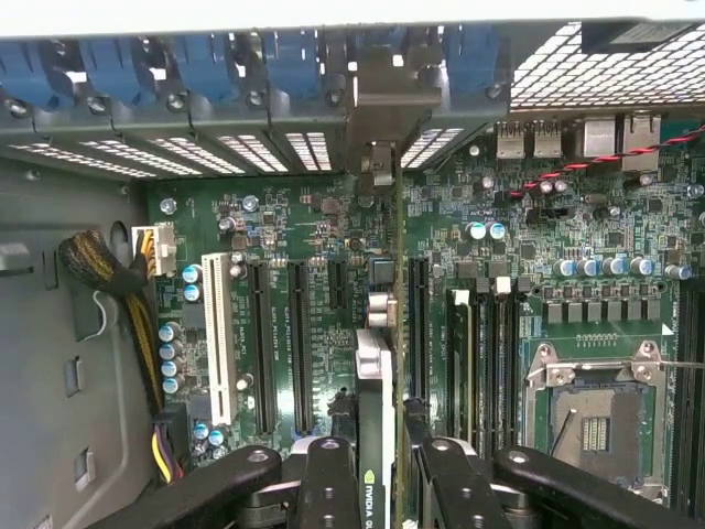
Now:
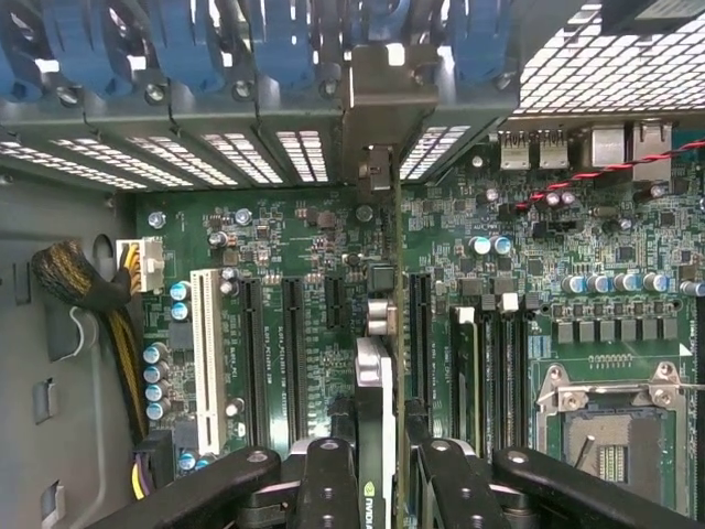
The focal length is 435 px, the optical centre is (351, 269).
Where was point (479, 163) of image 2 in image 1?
[476, 152]
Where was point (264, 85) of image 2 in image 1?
[276, 96]
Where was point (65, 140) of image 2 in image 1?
[91, 141]
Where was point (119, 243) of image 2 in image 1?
[135, 229]
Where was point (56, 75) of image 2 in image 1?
[85, 85]
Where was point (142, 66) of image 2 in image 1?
[163, 76]
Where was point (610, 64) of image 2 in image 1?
[598, 66]
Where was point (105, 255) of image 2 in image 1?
[120, 240]
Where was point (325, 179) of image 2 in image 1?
[328, 168]
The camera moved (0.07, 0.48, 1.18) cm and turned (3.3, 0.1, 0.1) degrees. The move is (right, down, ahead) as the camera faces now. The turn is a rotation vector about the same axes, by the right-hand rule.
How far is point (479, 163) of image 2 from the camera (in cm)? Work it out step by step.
Same point in image 1: (476, 152)
Lens distortion: small
With the camera's turn undone = (476, 152) rotated by (-3.3, -0.1, -0.1) degrees = (473, 178)
Parallax in y = 178 − 163 = 15 px
Pixels from centre = 178 − 269 = -91 px
Depth = (focal length × move down − pixels from centre × move ahead) / parallax = (435 × 0.48 − (-91) × 1.18) / 15 = (208.8 − (-107.38)) / 15 = 316.18 / 15 = 21.1 cm
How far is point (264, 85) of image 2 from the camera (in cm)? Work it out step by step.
Same point in image 1: (276, 96)
Lens distortion: small
With the camera's turn undone = (276, 96) rotated by (-3.3, -0.1, -0.1) degrees = (277, 124)
Parallax in y = 124 − 85 = 39 px
Pixels from centre = 124 − 269 = -145 px
Depth = (focal length × move down − pixels from centre × move ahead) / parallax = (435 × 0.48 − (-145) × 1.18) / 39 = (208.8 − (-171.1)) / 39 = 379.9 / 39 = 9.7 cm
